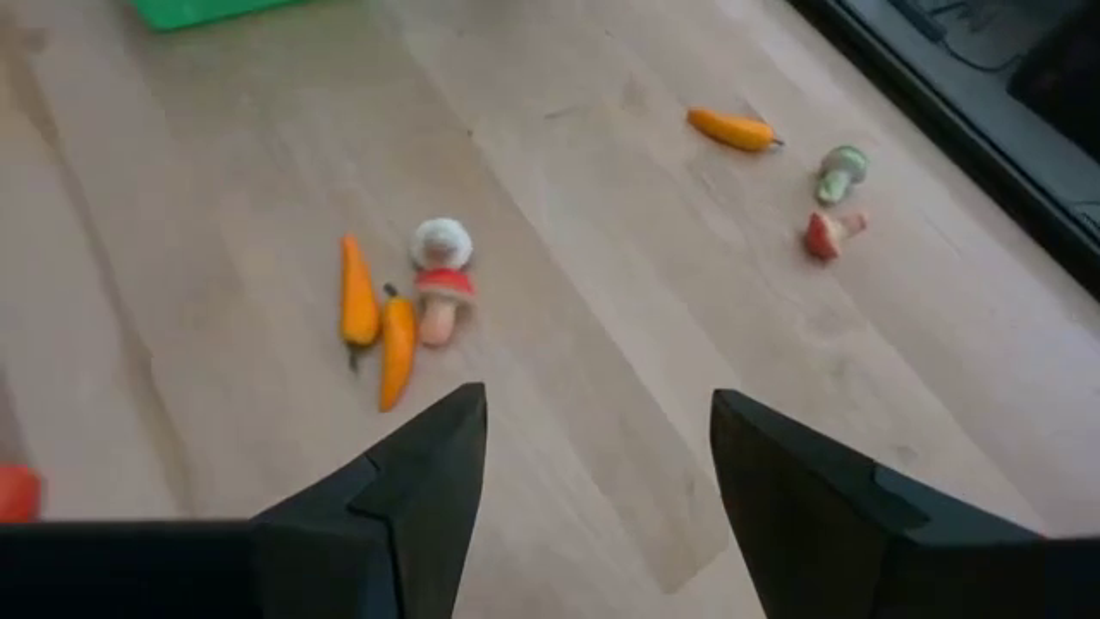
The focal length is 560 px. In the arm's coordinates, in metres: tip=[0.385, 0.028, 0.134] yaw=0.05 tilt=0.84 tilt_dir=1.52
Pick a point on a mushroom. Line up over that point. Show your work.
Mushroom: pixel (444, 258)
Spot straight below the gripper: (542, 511)
Error right in the image ≈ -0.049 m
Error up in the image ≈ 0.114 m
Image right, in the arm's axes = (cos(yaw), sin(yaw)) = (cos(0.05), sin(0.05)) = (0.999, 0.050)
Image up, in the arm's axes = (-sin(yaw), cos(yaw)) = (-0.050, 0.999)
Move = error right * image right + error up * image up = -0.049 * (0.999, 0.050) + 0.114 * (-0.050, 0.999) = (-0.055, 0.111) m
New position = tip + move = (0.385, 0.028) + (-0.055, 0.111) = (0.330, 0.139) m
Distance to move = sqrt((-0.055)^2 + 0.111^2) = 0.124 m
Lined up already (within 0.02 m)? 0.124 >= 0.02, so no
